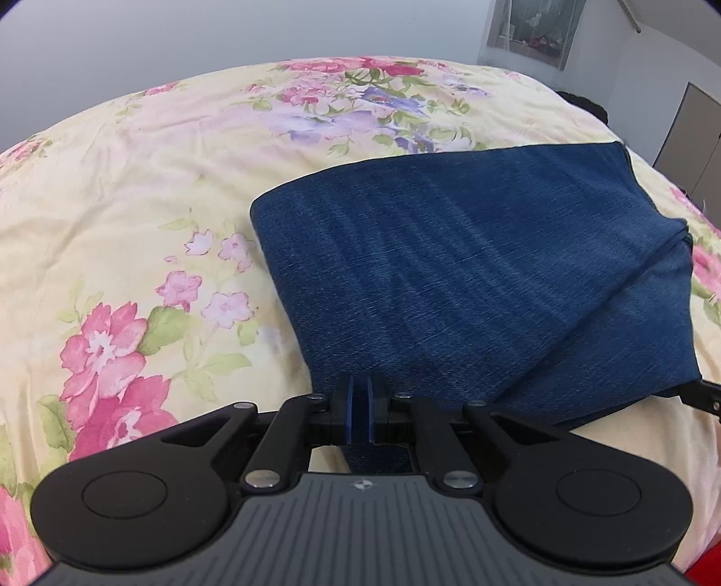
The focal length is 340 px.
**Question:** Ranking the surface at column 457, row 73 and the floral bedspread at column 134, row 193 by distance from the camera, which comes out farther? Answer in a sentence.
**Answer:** Of the surface at column 457, row 73 and the floral bedspread at column 134, row 193, the one with the larger depth is the surface at column 457, row 73.

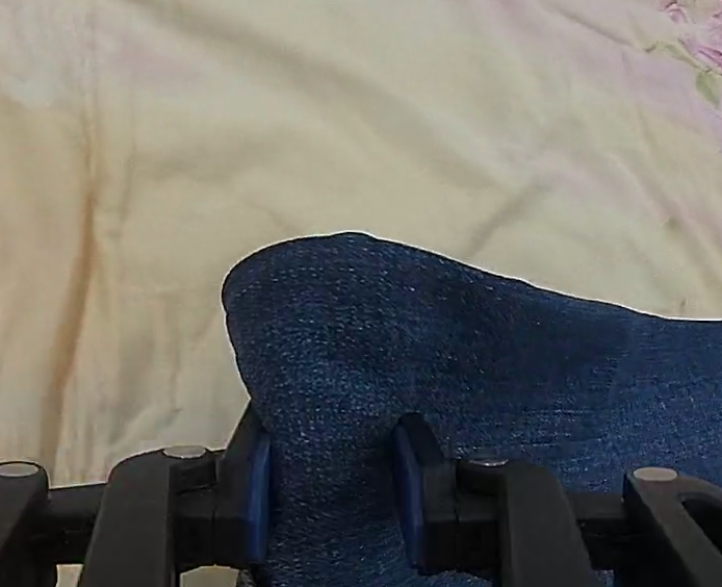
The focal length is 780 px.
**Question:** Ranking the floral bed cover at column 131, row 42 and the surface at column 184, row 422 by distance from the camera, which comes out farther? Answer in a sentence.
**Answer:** Of the floral bed cover at column 131, row 42 and the surface at column 184, row 422, the one with the larger depth is the floral bed cover at column 131, row 42.

